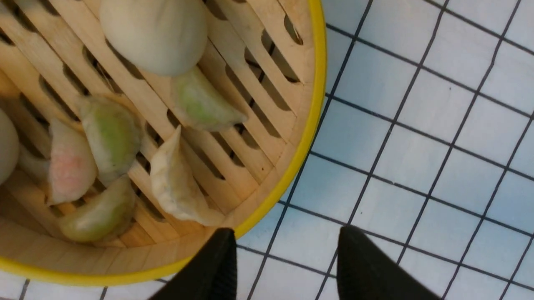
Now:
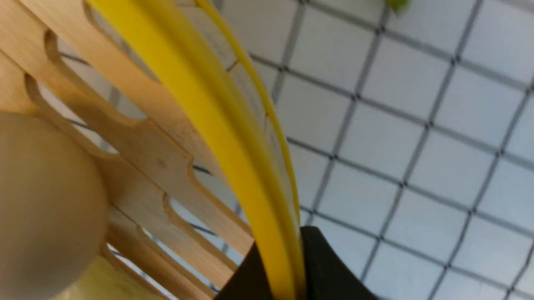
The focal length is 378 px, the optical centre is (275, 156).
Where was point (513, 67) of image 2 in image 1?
out of view
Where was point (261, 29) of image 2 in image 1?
out of view
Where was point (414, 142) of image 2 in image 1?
out of view
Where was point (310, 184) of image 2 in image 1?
out of view
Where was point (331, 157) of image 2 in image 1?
out of view
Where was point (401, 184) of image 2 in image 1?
out of view
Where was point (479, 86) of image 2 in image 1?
out of view
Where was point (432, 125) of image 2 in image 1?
out of view
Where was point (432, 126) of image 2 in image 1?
out of view
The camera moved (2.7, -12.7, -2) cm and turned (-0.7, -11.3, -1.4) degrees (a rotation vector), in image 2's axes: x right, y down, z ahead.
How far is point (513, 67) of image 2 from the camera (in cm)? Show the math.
Same point in image 1: out of view, so can't triangulate
Depth ≈ 22.2 cm
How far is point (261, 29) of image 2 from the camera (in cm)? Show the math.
Same point in image 1: out of view, so can't triangulate
Depth ≈ 22.7 cm
